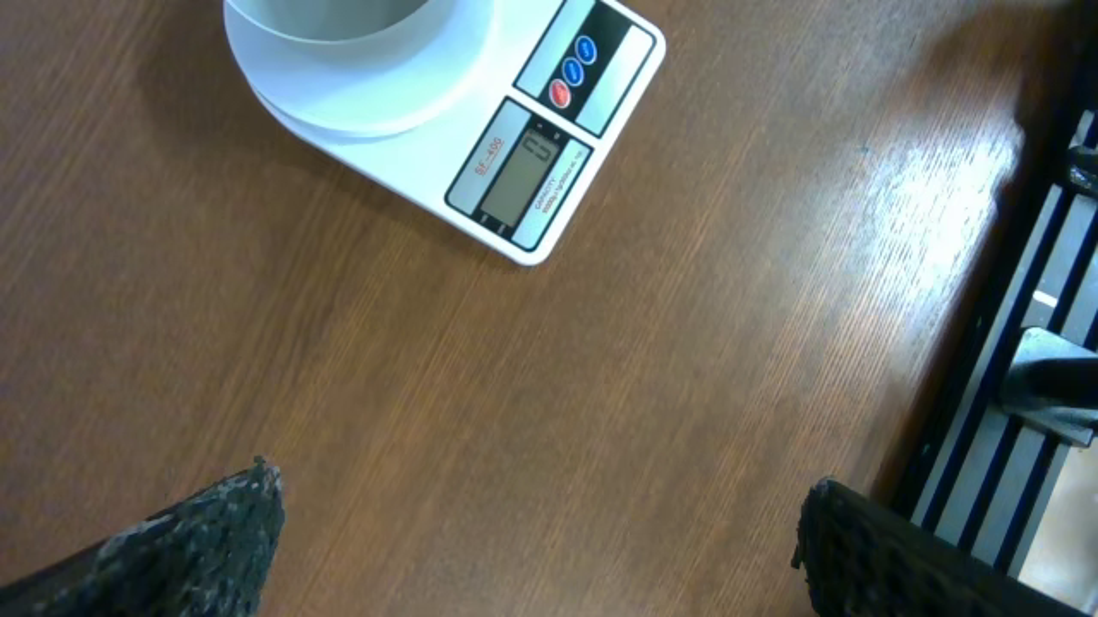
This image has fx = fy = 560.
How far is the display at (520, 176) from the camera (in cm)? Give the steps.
Actual span ~ 5.1 cm
Opposite edges: (496, 217), (545, 137)
Apparent span = sqrt((545 - 496)**2 + (217 - 137)**2) = 94 px
Depth = focal length * actual span / apparent span = 560 * 5.1 / 94 = 30.4 cm
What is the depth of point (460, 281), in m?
0.311
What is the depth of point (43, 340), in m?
0.309
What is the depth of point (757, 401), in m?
0.305
